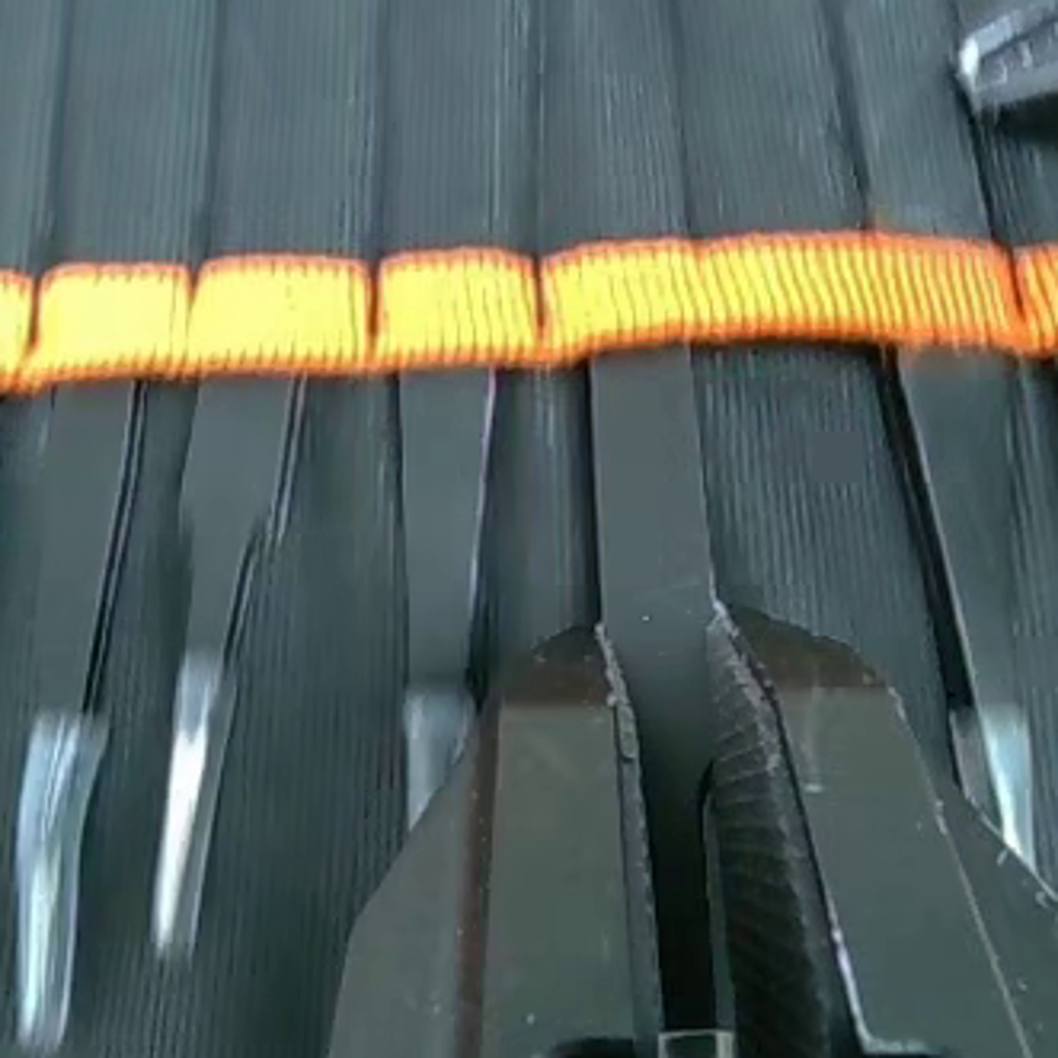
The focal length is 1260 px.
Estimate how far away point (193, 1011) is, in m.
0.100
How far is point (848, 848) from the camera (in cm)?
6.4
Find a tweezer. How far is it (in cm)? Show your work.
Position in the image: (247, 420)
Endpoints: (176, 958), (250, 378)
Size in the image = sqrt((250 - 176)^2 + (958 - 378)^2) = 585 px
True size ≈ 4.9 cm
Depth = focal length * true size / size in the image = 1260 * 4.9 / 585 = 10.6 cm
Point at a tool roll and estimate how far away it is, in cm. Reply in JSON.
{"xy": [433, 621], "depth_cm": 10.6}
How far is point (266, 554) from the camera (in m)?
0.108
